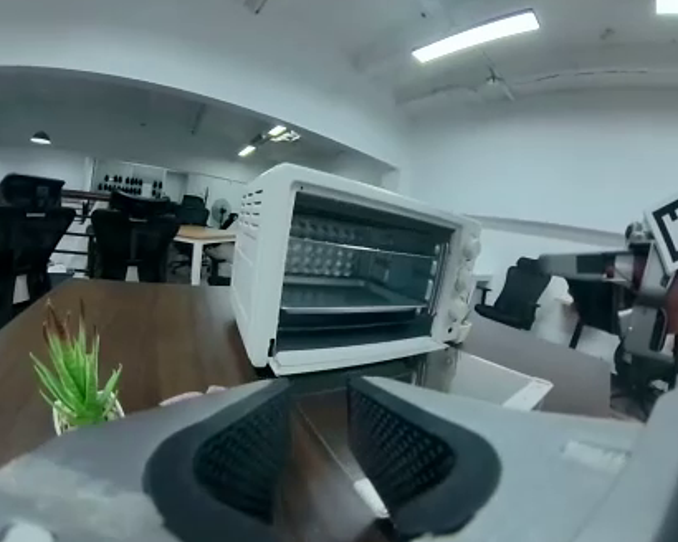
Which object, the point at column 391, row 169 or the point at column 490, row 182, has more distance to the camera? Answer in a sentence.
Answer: The point at column 391, row 169, it's more distant.
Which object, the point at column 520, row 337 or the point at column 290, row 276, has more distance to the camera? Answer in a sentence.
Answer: The point at column 520, row 337, it's more distant.
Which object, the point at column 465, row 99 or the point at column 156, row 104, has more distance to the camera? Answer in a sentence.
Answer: The point at column 156, row 104, it's more distant.
